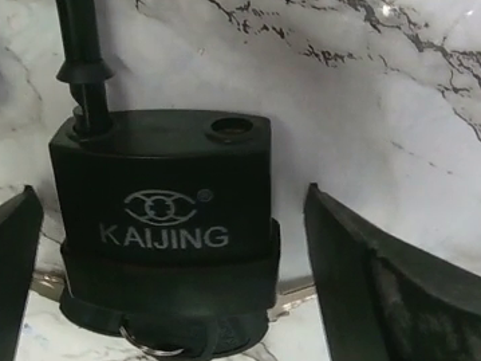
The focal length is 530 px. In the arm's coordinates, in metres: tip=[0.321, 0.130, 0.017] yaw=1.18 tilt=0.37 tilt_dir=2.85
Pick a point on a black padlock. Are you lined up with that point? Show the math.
Black padlock: at (172, 251)
Going straight down, the gripper lands at: (171, 204)
Error right in the image ≈ 0.002 m
Error up in the image ≈ 0.003 m
Image right, in the arm's axes = (cos(yaw), sin(yaw)) = (cos(1.18), sin(1.18)) = (0.381, 0.925)
Image up, in the arm's axes = (-sin(yaw), cos(yaw)) = (-0.925, 0.381)
Move = error right · image right + error up · image up = 0.002 · (0.381, 0.925) + 0.003 · (-0.925, 0.381) = (-0.002, 0.003) m
New position = tip + move = (0.321, 0.130) + (-0.002, 0.003) = (0.319, 0.133) m
Length of the move = √((-0.002)² + 0.003²) = 0.004 m
Lined up (within 0.02 m)? 0.004 < 0.02, so yes
